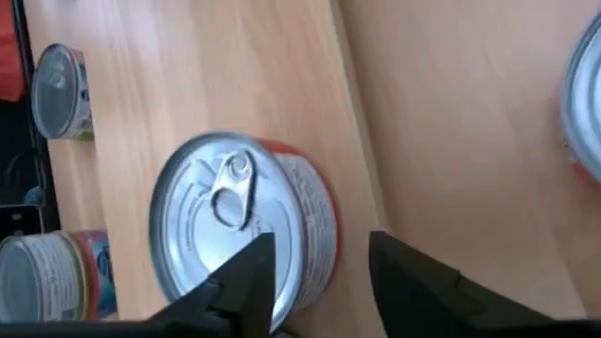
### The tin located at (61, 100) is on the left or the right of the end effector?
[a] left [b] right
a

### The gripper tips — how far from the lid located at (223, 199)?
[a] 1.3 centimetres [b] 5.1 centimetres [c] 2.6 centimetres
b

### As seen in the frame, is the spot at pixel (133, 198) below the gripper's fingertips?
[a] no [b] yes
a

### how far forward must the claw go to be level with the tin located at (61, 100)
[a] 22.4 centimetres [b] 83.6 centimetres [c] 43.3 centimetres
a

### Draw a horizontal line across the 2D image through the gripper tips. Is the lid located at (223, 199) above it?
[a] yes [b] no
a

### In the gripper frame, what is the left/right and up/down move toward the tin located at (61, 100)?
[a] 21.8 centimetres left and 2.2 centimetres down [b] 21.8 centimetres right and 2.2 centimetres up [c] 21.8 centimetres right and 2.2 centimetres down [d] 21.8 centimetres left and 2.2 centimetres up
d

